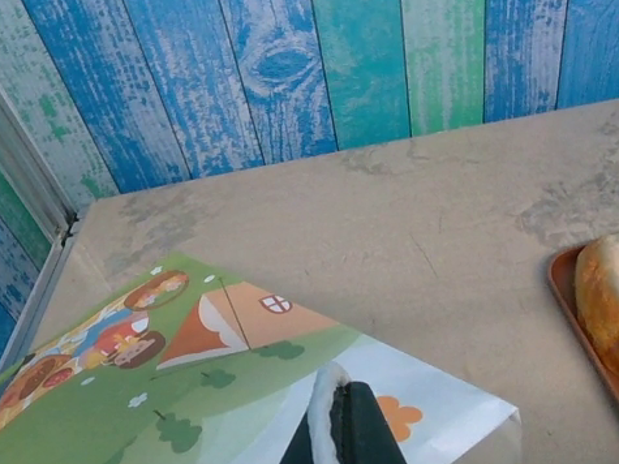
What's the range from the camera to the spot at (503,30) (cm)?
That's 57.0 centimeters.
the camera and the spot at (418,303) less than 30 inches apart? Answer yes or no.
Yes.
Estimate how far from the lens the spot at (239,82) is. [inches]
Estimated at 23.2 inches.
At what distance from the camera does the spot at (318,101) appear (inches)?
Estimated at 24.0 inches.
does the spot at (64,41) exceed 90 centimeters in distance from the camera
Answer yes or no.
No.
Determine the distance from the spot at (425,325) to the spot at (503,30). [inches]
My estimate is 14.6 inches.
